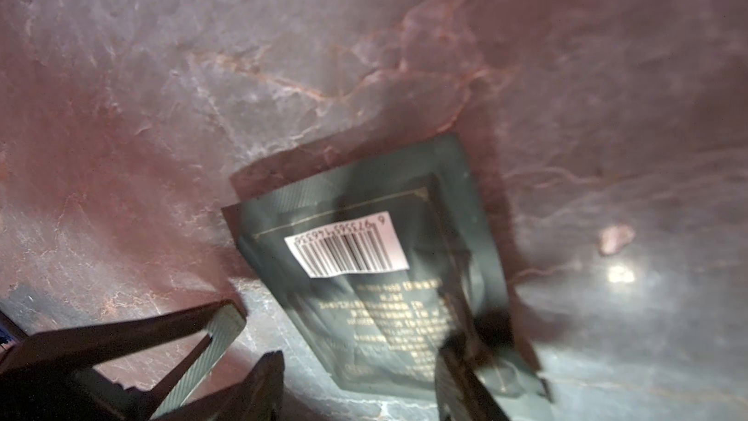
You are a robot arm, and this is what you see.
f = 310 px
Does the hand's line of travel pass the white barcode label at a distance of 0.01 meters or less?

No

